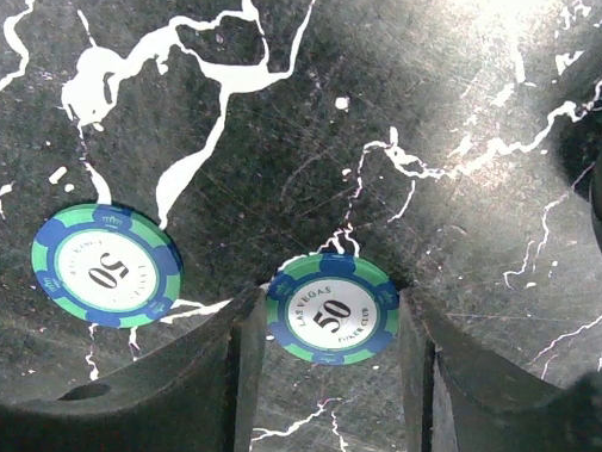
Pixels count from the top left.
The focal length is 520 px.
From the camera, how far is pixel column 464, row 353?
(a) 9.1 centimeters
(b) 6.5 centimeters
a
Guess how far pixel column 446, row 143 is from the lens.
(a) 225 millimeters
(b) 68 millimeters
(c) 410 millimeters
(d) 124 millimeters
d
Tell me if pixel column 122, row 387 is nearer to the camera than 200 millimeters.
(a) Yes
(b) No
a
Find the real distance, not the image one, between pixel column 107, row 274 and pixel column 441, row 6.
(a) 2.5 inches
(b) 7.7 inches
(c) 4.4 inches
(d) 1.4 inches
c
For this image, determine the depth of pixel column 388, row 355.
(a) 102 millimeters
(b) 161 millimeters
b
